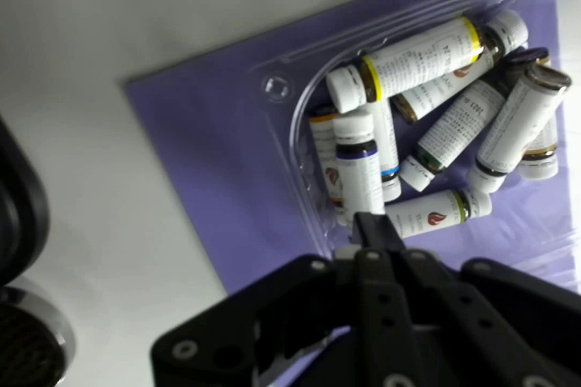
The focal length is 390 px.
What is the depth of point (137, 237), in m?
0.281
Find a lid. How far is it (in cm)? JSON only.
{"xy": [344, 81], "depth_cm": 19.6}
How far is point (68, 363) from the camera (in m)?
0.291
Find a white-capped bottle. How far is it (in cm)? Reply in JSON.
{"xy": [420, 215], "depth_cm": 25.6}
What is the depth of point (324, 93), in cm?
24.2
